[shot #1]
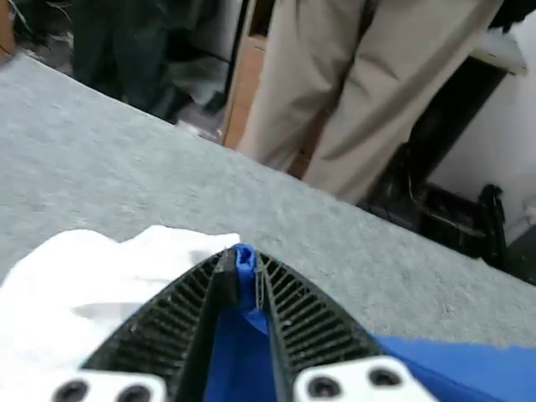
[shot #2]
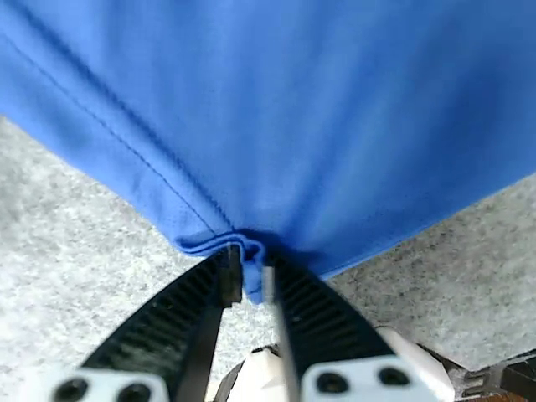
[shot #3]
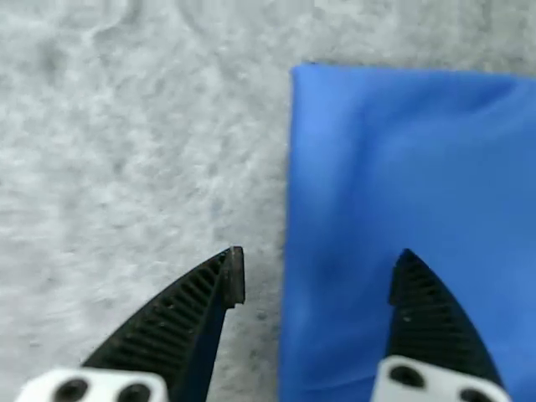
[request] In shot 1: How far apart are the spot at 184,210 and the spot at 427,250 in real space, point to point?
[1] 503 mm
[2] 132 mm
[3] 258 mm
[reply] 3
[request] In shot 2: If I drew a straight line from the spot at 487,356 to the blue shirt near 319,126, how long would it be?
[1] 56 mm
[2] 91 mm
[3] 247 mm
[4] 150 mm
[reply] 4
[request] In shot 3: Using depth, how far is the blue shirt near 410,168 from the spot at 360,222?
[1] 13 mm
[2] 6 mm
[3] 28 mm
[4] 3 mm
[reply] 3
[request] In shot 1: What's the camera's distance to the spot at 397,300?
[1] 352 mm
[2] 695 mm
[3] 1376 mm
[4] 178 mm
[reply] 1
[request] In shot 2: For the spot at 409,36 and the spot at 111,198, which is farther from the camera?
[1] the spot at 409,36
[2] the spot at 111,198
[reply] 2
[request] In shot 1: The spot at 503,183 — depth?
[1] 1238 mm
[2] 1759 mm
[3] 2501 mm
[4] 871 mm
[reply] 1
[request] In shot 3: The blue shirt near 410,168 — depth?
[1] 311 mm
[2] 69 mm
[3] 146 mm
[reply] 3
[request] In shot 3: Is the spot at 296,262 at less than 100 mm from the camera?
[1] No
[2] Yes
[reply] 1
